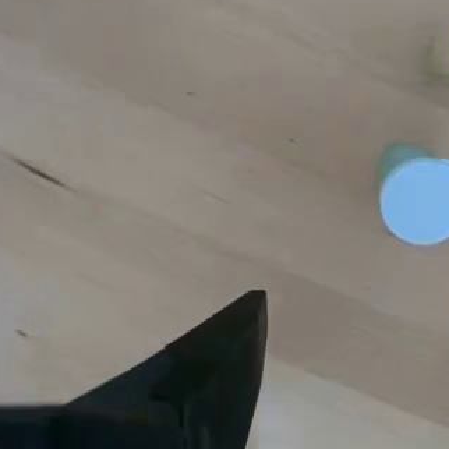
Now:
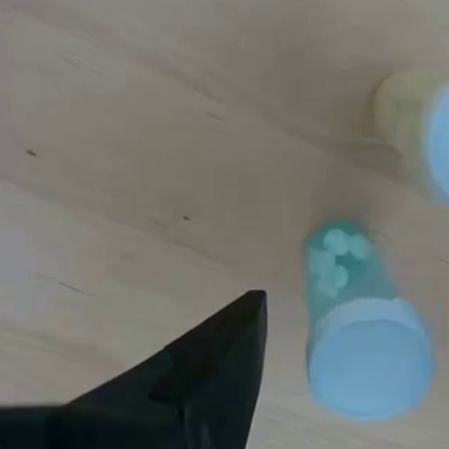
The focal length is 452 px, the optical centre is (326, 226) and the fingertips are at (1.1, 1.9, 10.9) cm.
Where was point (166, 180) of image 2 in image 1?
[281, 113]
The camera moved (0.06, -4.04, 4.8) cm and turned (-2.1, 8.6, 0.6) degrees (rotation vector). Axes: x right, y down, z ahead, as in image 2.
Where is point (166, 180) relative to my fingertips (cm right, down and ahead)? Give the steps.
Same point in image 1: (281, 113)
Lens distortion: small
With the camera's turn undone = (281, 113) rotated by (2.1, -8.6, -0.6) degrees = (209, 93)
Parallax in y = 93 − 180 = -87 px
Pixels from centre = 93 − 226 = -133 px
Depth = (focal length × move down − pixels from centre × move ahead) ÷ parallax = (452 × (-4.04) − (-133) × 4.8) ÷ (-87) = (-1826.08 − (-638.4)) ÷ (-87) = -1187.68 ÷ (-87) = 13.7 cm
Right of the camera = (x − centre x) × depth ÷ focal length = (166 − 326) × 13.7 ÷ 452 = -4.8 cm
Down from the camera = (y − centre y) × depth ÷ focal length = (180 − 226) × 13.7 ÷ 452 = -1.4 cm
Offset = (right, down, depth) − fingertips = (-4.8, -1.4, 13.7) − (1.1, 1.9, 10.9) = (-5.9, -3.3, 2.8) cm
Between the fingers? no
